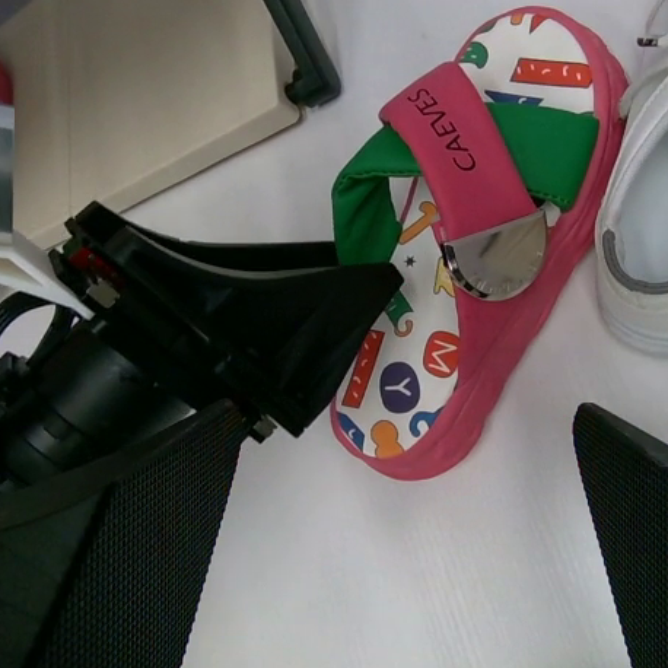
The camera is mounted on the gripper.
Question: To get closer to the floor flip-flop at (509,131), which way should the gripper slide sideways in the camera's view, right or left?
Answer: right

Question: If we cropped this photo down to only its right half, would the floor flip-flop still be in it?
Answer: yes

